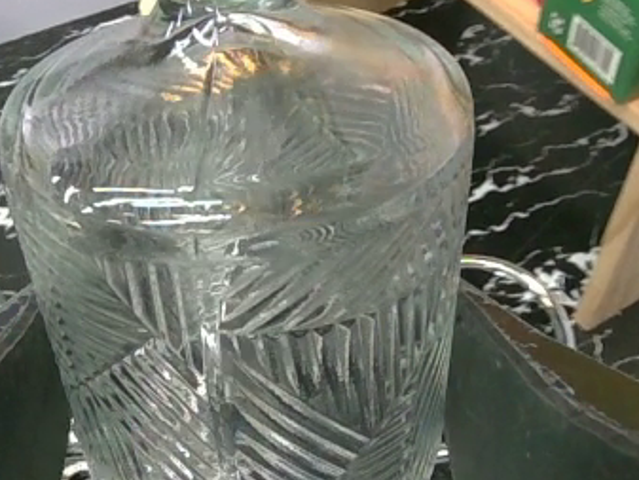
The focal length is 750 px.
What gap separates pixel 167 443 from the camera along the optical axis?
0.103 metres

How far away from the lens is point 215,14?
90 millimetres

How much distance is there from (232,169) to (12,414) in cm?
3.6

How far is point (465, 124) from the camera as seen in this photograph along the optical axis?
0.324 feet

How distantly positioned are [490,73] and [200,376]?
2.185 feet

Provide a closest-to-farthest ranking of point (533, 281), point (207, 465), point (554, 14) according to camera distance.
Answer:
point (207, 465) → point (554, 14) → point (533, 281)

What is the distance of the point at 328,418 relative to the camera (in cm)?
10.3

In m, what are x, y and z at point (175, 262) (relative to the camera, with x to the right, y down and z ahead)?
(-0.017, 0.003, 0.084)

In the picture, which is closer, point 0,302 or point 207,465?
point 207,465

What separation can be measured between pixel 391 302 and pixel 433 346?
0.013 meters

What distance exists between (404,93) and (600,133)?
0.616 m

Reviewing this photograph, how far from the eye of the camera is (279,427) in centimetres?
10.1

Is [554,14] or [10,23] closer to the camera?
[554,14]

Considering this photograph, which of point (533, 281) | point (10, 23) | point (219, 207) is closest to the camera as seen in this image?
point (219, 207)

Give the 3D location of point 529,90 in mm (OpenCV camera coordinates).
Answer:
(194, -140, 695)

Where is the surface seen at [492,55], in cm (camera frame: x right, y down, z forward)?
(16.7, -17.9, 72.3)

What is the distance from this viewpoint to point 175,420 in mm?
100

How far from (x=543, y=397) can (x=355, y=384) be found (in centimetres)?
2.5

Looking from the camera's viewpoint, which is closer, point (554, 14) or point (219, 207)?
point (219, 207)

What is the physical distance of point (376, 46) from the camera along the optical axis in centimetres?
9.6

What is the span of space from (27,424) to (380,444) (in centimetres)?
5.3

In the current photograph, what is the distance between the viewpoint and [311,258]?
8.6 centimetres

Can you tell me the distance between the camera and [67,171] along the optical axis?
8.5 centimetres
